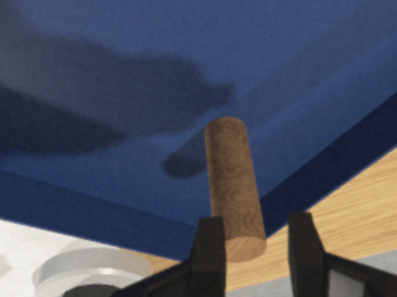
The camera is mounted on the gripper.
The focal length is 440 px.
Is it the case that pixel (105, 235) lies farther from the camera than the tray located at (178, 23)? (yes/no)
yes
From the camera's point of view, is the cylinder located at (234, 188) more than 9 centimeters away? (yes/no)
yes
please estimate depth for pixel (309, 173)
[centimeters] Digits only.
27.9
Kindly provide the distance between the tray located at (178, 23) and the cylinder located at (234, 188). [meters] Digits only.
0.082
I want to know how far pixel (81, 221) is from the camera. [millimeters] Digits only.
282
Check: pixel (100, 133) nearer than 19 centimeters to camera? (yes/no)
no
